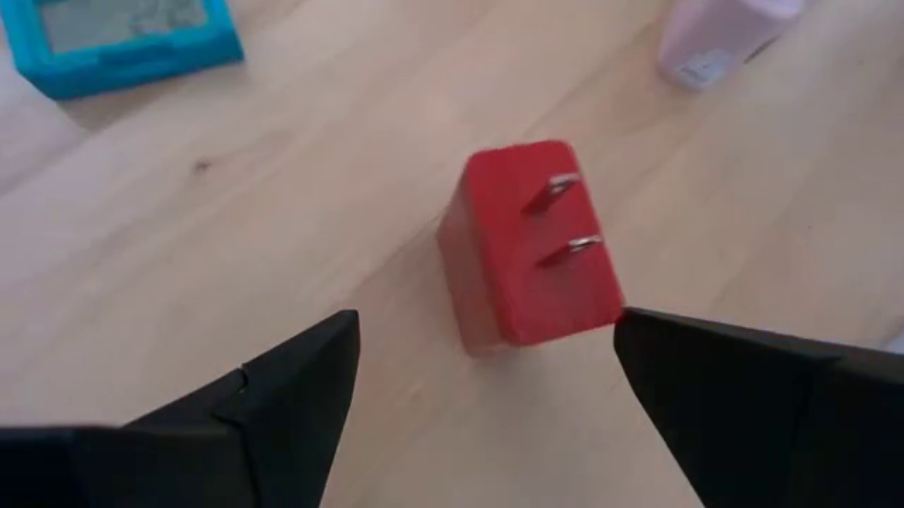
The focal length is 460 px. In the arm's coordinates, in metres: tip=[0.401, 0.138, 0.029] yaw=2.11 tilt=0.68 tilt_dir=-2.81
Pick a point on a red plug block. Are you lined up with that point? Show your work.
Red plug block: at (534, 246)
Where the gripper would land, going straight down: (496, 331)
Gap right in the image ≈ 0.007 m
Gap up in the image ≈ 0.017 m
Image right, in the arm's axes = (cos(yaw), sin(yaw)) = (cos(2.11), sin(2.11)) = (-0.513, 0.858)
Image up, in the arm's axes = (-sin(yaw), cos(yaw)) = (-0.858, -0.513)
Move = gap right * image right + gap up * image up = 0.007 * (-0.513, 0.858) + 0.017 * (-0.858, -0.513) = (-0.018, -0.003) m
New position = tip + move = (0.401, 0.138) + (-0.018, -0.003) = (0.383, 0.135) m
Distance to move = sqrt((-0.018)^2 + (-0.003)^2) = 0.018 m
Lined up (within 0.02 m)? 0.018 < 0.02, so yes
